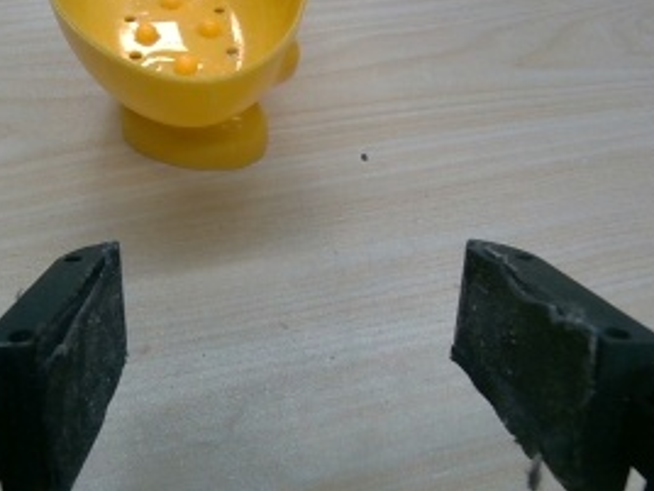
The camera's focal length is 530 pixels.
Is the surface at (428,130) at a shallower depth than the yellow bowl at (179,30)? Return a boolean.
false

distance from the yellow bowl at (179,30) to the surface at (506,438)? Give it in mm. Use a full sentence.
The Euclidean distance from the yellow bowl at (179,30) to the surface at (506,438) measures 161 millimetres.

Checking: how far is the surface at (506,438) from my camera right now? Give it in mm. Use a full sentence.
Seen from the camera, the surface at (506,438) lies at a depth of 145 millimetres.

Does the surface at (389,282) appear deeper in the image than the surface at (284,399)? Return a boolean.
true

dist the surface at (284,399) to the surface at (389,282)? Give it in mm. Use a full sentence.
Between the surface at (284,399) and the surface at (389,282), the distance is 49 millimetres.

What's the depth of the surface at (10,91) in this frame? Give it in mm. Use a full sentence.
The picture puts the surface at (10,91) at a depth of 181 millimetres.

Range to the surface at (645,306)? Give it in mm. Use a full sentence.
In camera coordinates, the surface at (645,306) has a depth of 177 millimetres.

